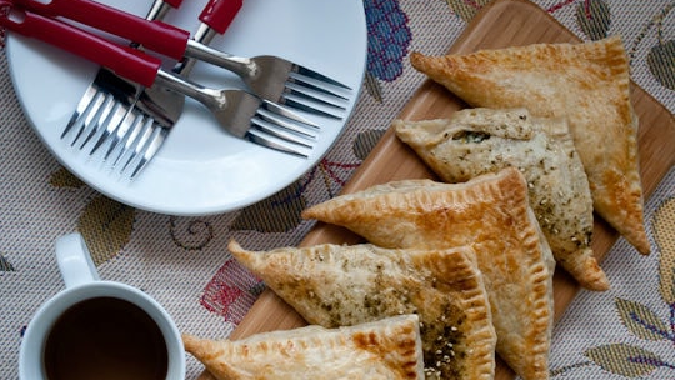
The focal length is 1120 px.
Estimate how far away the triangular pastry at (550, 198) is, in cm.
64.6
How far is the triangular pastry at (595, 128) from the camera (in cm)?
65.8
